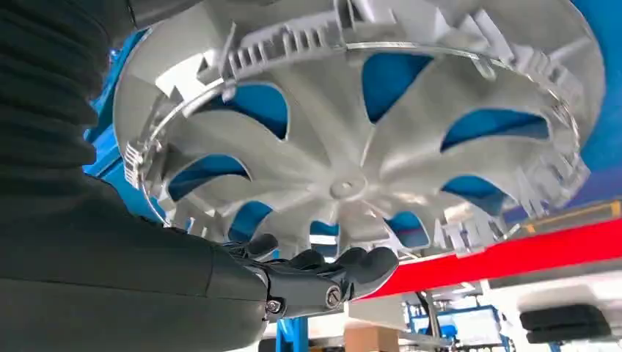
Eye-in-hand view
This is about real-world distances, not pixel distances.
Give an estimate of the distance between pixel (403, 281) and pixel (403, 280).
0.1 cm
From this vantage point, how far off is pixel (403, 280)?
49.9 cm
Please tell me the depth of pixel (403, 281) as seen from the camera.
49.9 cm
